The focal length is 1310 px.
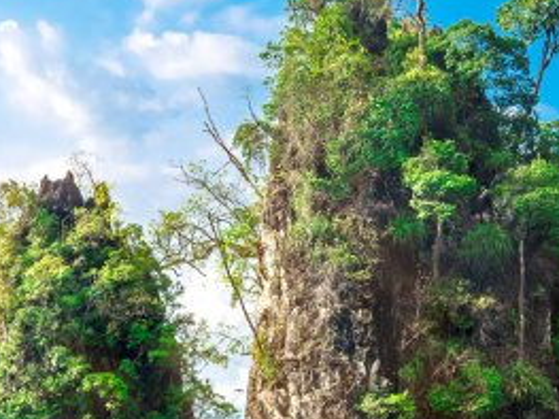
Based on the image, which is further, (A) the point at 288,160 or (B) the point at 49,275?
(B) the point at 49,275

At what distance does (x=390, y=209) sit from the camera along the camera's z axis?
51.0m

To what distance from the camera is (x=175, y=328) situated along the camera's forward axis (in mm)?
67660

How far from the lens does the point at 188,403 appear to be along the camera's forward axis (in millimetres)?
66942

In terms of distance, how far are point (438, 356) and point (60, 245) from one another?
1014 inches

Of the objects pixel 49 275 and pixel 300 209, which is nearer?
pixel 300 209

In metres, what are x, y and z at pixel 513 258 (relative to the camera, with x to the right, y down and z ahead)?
(9.00, 1.93, 51.82)

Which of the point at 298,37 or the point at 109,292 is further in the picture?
the point at 109,292

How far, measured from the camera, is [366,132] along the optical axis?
5124 centimetres

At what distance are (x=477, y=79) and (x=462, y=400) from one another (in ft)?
46.7

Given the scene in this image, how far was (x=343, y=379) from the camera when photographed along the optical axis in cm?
4924

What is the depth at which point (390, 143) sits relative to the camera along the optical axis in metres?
51.0

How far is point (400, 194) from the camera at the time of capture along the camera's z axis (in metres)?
51.5

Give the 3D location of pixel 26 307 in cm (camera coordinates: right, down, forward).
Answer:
(-1299, 500, 6632)

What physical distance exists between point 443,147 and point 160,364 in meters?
23.3

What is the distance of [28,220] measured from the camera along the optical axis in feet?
234

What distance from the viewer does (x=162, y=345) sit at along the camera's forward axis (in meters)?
66.7

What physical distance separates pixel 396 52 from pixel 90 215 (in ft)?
68.9

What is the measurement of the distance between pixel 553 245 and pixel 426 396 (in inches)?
333

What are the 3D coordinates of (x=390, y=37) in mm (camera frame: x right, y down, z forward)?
(4591, -7210, 56584)

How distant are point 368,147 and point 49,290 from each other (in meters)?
22.5
